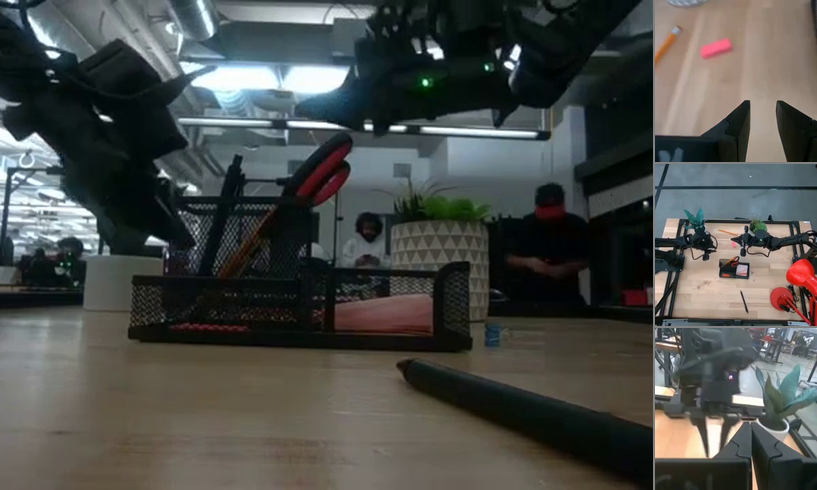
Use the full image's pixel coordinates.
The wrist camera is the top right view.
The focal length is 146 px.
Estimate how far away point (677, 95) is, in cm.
20.3
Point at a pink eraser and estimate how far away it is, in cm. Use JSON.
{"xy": [715, 47], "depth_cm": 23.3}
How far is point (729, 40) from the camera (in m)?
0.243
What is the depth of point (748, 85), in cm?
20.3
